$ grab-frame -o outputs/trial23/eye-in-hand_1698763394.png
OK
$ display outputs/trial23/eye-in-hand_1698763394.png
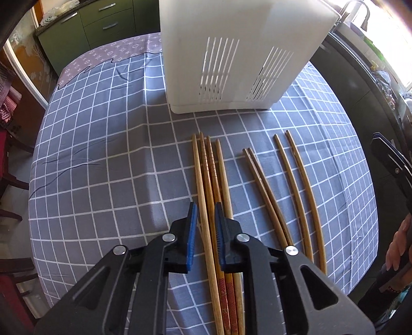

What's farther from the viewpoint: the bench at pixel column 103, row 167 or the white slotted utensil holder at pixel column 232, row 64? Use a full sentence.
Of the bench at pixel column 103, row 167 and the white slotted utensil holder at pixel column 232, row 64, the more distant from the viewpoint is the bench.
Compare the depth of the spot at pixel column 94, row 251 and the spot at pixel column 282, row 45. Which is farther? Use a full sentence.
Comparing the spot at pixel column 94, row 251 with the spot at pixel column 282, row 45, the object at greater depth is the spot at pixel column 94, row 251.
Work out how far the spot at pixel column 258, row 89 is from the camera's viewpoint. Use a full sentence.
The camera's distance to the spot at pixel column 258, row 89 comes out to 143 mm.
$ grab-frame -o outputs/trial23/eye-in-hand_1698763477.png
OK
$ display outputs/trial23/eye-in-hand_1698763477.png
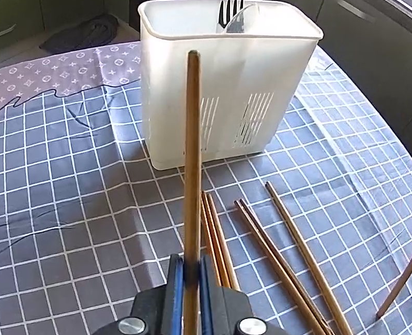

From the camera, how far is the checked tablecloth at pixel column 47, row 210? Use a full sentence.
Looking through the camera, the checked tablecloth at pixel column 47, row 210 is about 277 mm away.
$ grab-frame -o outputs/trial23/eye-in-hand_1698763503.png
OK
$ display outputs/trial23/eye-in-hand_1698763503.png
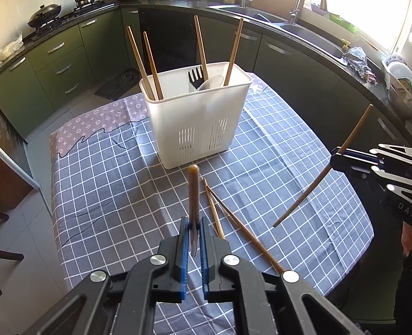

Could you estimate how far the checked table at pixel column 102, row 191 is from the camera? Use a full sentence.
The checked table at pixel column 102, row 191 has a depth from the camera of 302 mm.
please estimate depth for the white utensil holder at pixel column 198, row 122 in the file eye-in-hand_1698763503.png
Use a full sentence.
The z-distance from the camera to the white utensil holder at pixel column 198, row 122 in the file eye-in-hand_1698763503.png is 261 mm.
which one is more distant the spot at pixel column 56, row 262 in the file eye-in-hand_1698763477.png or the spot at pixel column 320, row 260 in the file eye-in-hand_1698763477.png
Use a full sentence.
Between the spot at pixel column 56, row 262 in the file eye-in-hand_1698763477.png and the spot at pixel column 320, row 260 in the file eye-in-hand_1698763477.png, the object deeper in the scene is the spot at pixel column 320, row 260 in the file eye-in-hand_1698763477.png.
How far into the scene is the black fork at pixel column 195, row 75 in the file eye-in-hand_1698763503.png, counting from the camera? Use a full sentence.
The camera's distance to the black fork at pixel column 195, row 75 in the file eye-in-hand_1698763503.png comes out to 255 mm.
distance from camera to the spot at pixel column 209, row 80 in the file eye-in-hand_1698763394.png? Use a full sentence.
The estimated depth of the spot at pixel column 209, row 80 in the file eye-in-hand_1698763394.png from the camera is 125 mm.
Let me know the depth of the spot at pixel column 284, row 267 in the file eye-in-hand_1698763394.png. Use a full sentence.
The estimated depth of the spot at pixel column 284, row 267 in the file eye-in-hand_1698763394.png from the camera is 59 mm.
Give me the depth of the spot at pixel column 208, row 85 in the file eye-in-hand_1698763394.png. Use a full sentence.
From the lens, the spot at pixel column 208, row 85 in the file eye-in-hand_1698763394.png is about 132 mm away.
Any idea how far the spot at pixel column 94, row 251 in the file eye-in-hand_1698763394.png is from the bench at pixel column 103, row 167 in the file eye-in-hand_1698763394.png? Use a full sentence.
The distance separating the spot at pixel column 94, row 251 in the file eye-in-hand_1698763394.png and the bench at pixel column 103, row 167 in the file eye-in-hand_1698763394.png is roughly 88 mm.
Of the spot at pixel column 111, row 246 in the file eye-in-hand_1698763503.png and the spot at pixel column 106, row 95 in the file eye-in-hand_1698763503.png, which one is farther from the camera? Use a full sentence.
Of the spot at pixel column 106, row 95 in the file eye-in-hand_1698763503.png and the spot at pixel column 111, row 246 in the file eye-in-hand_1698763503.png, the more remote from the camera is the spot at pixel column 106, row 95 in the file eye-in-hand_1698763503.png.
